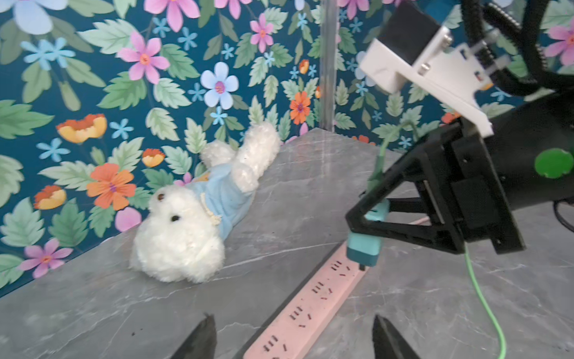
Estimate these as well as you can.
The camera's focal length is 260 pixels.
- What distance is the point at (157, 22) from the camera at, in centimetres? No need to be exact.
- 45 centimetres.
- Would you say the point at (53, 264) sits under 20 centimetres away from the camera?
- Nope.
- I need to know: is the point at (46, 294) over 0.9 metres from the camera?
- Nope.
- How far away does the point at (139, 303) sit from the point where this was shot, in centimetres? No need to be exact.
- 37 centimetres.
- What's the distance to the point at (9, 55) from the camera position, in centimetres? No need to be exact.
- 34 centimetres.
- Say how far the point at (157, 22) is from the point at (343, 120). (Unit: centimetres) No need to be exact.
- 52 centimetres.
